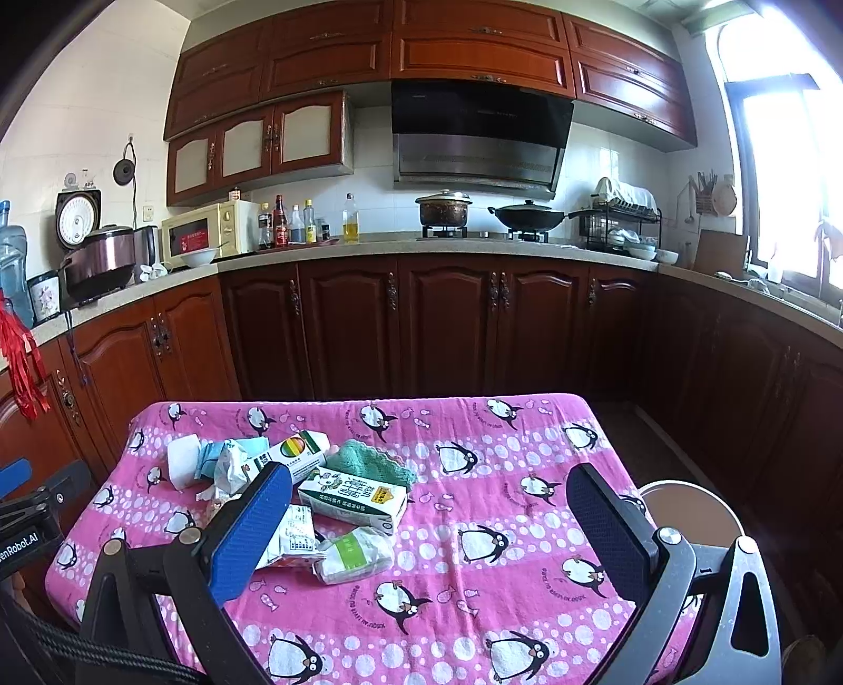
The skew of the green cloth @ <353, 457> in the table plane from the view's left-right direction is 19°.
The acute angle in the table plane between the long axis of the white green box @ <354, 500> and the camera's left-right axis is 15°.
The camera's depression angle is 19°.
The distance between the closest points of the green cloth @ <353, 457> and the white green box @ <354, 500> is 0.010m.
